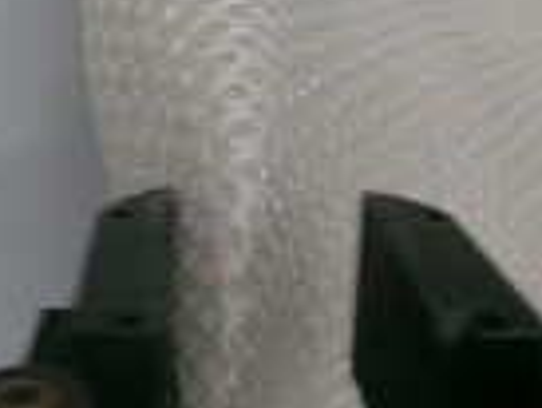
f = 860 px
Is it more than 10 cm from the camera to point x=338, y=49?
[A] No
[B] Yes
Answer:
B
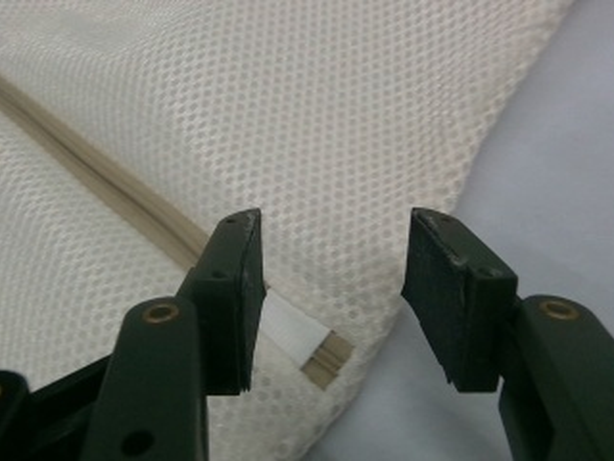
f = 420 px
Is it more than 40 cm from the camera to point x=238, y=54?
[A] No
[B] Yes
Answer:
A
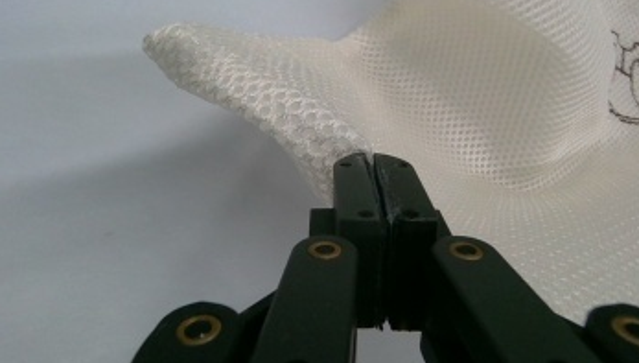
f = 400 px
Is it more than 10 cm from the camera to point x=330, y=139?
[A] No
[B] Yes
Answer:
B
